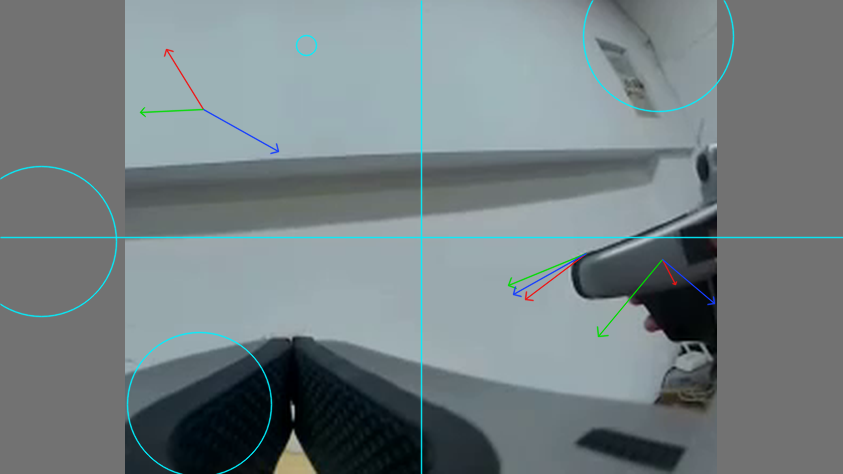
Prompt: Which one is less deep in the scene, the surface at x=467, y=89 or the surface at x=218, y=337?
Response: Should be the surface at x=218, y=337.

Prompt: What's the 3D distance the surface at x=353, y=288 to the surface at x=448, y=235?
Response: 37.8 cm

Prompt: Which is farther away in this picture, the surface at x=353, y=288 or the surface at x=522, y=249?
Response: The surface at x=522, y=249 is deeper.

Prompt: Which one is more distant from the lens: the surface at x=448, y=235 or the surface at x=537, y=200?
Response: The surface at x=537, y=200, by depth.

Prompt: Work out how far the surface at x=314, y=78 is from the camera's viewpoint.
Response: Around 85.3 cm.

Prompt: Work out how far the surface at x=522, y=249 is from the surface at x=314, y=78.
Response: They're about 95.9 cm apart.

